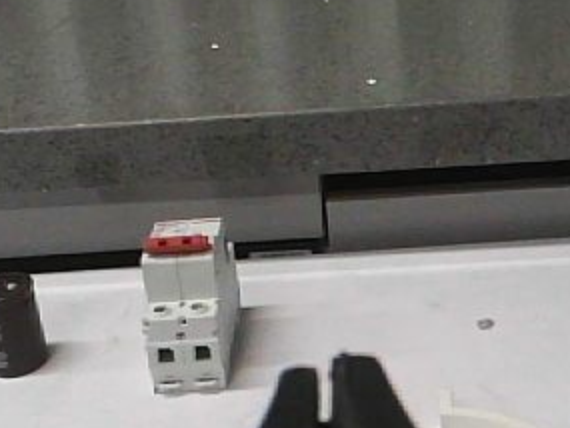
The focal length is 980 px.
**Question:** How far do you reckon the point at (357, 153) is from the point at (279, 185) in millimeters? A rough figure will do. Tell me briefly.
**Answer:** Somewhere around 57mm.

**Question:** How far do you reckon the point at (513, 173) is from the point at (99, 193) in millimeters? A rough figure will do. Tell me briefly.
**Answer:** Somewhere around 249mm.

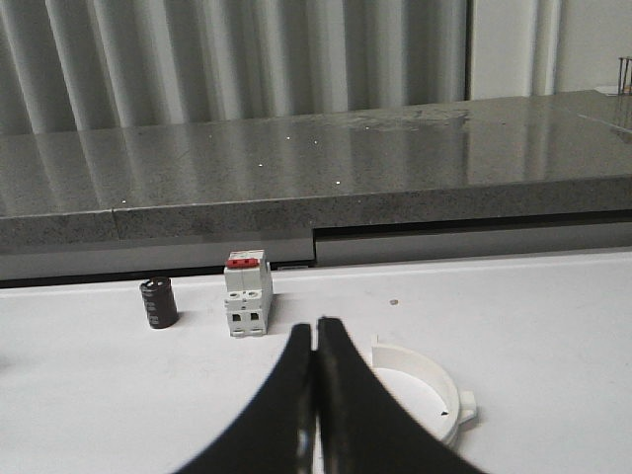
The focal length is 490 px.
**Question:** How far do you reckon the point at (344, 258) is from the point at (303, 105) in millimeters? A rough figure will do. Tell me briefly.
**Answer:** Somewhere around 619mm.

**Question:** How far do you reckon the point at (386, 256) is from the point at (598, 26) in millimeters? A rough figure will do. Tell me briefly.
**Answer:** Somewhere around 847mm.

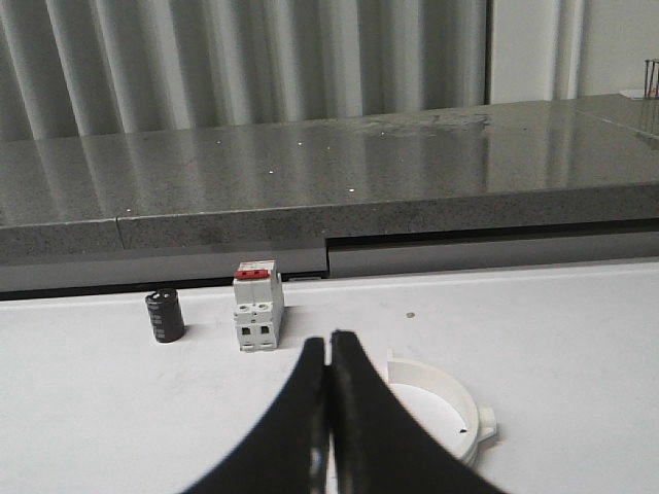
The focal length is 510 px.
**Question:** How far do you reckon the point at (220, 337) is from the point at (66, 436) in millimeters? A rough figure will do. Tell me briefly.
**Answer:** Somewhere around 158mm.

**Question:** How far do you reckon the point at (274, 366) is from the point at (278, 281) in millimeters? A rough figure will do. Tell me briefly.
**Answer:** Somewhere around 90mm.

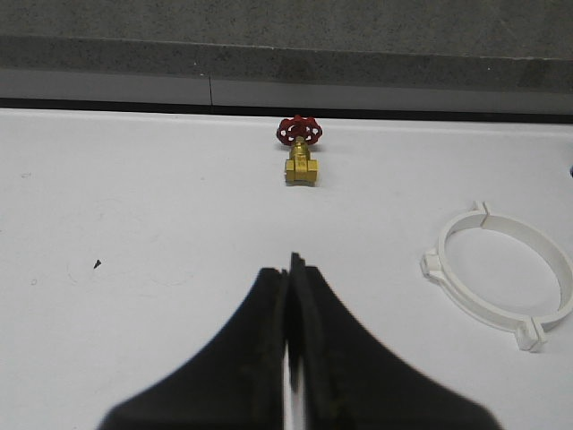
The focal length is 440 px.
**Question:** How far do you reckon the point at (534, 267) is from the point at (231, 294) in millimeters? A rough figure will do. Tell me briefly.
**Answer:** Somewhere around 288mm.

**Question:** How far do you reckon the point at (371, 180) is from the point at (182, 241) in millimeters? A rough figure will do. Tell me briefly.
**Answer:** Somewhere around 215mm.

